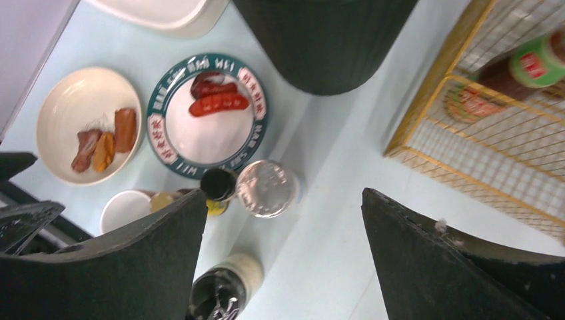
Is a small cleared corner of the counter enough for the white plate near [83, 101] if it's enough for the silver-lidded jar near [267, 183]?
No.

To fill a windowsill from end to end, which would you need a smaller number of, the white plate near [83, 101] or the silver-lidded jar?
The white plate.

